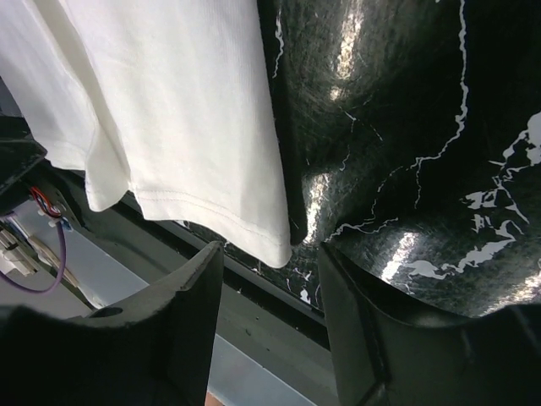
- Need the left-right offset of the white cloth at (155, 90) wrt the fingertips.
- 51 millimetres to the left or so.
- Tell me how far into the scene the white cloth at (155, 90) sits, measured from the camera.
- Around 146 millimetres.
